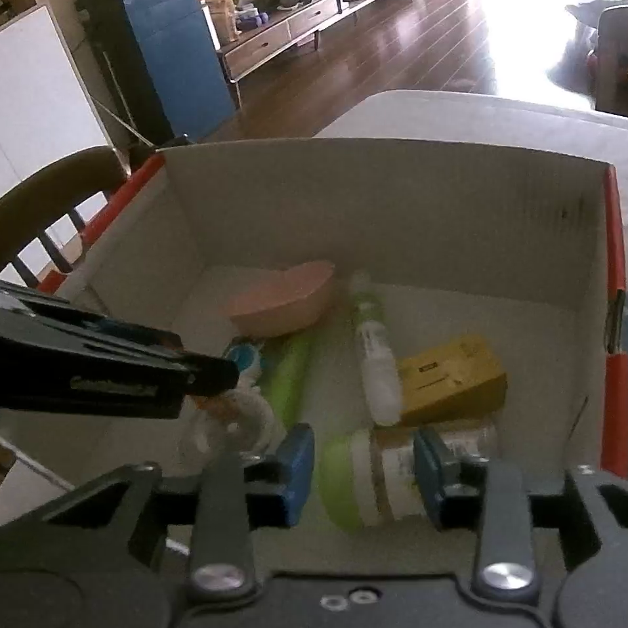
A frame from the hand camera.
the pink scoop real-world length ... 65 millimetres
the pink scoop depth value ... 285 millimetres
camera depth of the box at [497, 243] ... 270 millimetres
